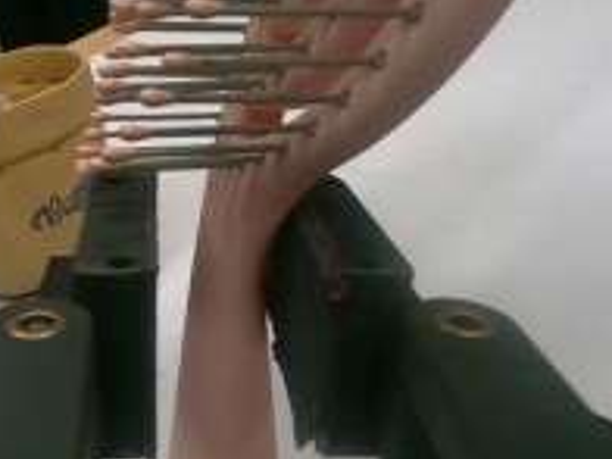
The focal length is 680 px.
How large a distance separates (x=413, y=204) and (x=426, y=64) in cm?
21.3

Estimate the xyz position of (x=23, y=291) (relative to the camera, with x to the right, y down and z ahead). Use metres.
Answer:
(-0.114, 0.025, 0.259)

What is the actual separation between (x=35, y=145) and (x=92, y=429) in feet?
0.645

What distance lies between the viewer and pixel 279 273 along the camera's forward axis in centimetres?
10.3

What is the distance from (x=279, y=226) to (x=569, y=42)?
36.4cm

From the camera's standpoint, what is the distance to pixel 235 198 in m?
0.102

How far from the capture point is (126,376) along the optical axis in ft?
0.270

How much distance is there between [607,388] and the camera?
0.695 feet

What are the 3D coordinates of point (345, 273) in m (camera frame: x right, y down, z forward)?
(0.004, 0.005, 0.085)

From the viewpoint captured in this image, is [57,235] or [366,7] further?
[57,235]

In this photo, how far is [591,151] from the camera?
32.0cm

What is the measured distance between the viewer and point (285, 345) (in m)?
0.098

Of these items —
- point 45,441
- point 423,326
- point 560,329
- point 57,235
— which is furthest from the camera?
point 57,235

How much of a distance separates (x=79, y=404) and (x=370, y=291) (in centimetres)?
3.8

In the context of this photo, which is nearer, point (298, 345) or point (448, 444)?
point (448, 444)

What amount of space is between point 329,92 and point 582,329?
0.171 metres

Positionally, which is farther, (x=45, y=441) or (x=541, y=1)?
(x=541, y=1)

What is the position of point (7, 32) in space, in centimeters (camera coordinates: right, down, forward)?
(-78.3, -52.2, 170.4)

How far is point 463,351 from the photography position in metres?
0.078

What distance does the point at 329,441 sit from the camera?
0.290ft

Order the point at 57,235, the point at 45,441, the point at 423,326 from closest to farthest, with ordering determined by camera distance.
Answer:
1. the point at 45,441
2. the point at 423,326
3. the point at 57,235

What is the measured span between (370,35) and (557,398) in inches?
1.86

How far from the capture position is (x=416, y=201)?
29.9cm
